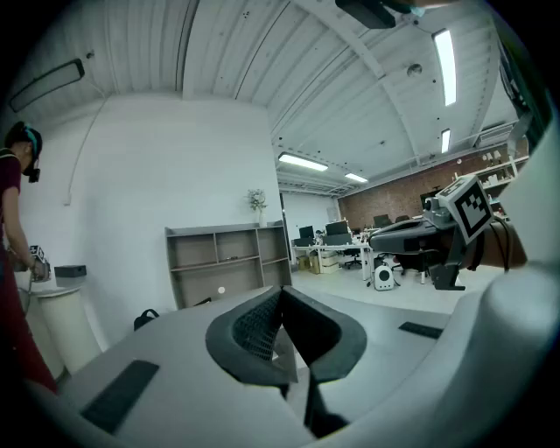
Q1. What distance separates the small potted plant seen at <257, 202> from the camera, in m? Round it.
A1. 1.18m

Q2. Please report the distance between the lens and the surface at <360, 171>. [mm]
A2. 4614mm

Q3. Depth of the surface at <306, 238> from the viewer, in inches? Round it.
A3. 187in

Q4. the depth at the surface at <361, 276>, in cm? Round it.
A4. 312cm

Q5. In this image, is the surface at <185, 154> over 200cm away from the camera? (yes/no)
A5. no

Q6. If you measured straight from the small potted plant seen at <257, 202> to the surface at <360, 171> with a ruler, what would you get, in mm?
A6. 5124mm

